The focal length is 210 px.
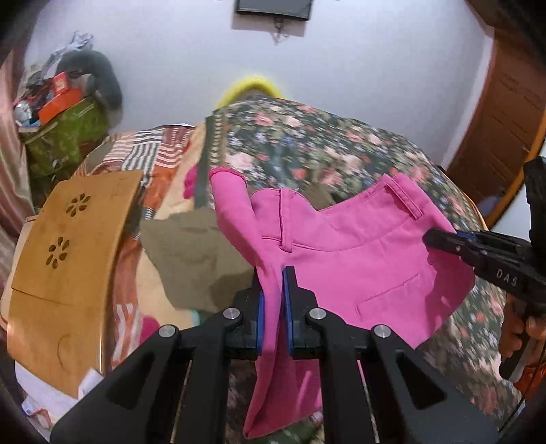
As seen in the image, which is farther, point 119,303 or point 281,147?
point 281,147

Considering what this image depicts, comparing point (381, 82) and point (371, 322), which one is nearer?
point (371, 322)

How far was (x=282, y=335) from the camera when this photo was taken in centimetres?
10.1

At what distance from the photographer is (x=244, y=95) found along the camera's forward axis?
1.097 metres

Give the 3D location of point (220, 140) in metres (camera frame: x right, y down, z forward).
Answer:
(-0.120, -0.180, 0.440)

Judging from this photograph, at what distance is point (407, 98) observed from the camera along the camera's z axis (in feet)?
3.979

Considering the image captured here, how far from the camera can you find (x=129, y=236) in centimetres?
35.3

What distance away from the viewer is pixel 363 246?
0.542ft

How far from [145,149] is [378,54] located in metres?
1.481

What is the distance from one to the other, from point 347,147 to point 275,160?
0.646 ft

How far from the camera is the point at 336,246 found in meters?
0.160

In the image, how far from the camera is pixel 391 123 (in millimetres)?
1398

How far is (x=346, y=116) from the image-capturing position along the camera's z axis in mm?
1321

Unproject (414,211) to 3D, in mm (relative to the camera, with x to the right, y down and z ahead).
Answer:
(137, -8, 173)

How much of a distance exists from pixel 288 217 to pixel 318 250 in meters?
0.033

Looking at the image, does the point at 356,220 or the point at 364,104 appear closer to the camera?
the point at 356,220

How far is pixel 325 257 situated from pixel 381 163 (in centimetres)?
44.1

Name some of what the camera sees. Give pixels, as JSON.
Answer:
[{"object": "wooden board", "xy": [68, 246]}, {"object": "door", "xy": [505, 130]}]
